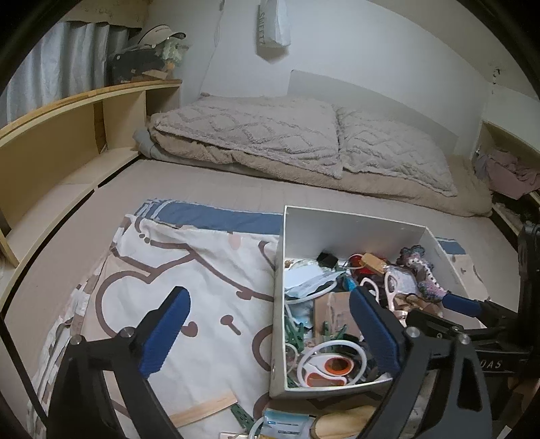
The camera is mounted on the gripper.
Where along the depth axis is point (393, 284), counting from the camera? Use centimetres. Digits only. 27.3
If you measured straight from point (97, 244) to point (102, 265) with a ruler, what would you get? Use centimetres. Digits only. 11.5
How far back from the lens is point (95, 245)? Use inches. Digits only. 12.7
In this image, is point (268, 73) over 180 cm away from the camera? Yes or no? no
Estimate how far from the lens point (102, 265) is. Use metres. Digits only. 0.257
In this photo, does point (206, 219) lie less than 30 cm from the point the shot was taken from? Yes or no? no
